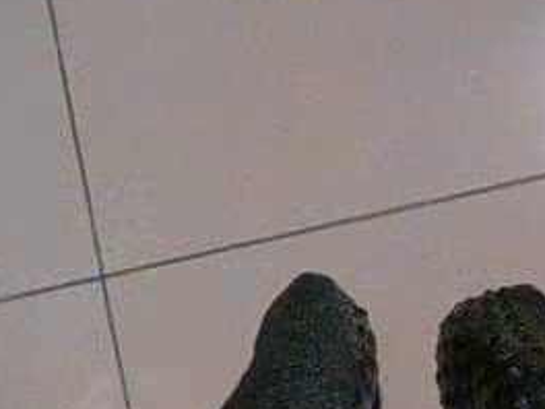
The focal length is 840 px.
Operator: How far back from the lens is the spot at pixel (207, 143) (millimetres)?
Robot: about 665 millimetres
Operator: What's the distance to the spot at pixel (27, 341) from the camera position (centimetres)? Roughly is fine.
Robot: about 66 centimetres
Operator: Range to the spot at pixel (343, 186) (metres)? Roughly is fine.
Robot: about 0.65 metres
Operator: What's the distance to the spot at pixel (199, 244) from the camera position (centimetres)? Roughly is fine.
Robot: about 66 centimetres
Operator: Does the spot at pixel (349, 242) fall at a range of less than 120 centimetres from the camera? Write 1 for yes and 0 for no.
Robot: 1
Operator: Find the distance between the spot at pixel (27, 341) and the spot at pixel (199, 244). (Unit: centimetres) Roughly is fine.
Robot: about 15 centimetres
